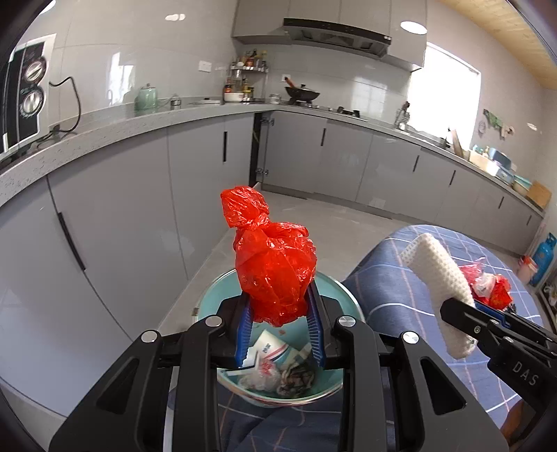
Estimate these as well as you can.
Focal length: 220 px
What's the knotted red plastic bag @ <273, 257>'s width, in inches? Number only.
1.7

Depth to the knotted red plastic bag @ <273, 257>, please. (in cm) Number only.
9.7

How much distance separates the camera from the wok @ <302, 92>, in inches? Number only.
60.5

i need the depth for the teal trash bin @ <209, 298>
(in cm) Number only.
26.9

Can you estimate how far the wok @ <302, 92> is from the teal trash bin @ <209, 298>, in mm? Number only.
1796

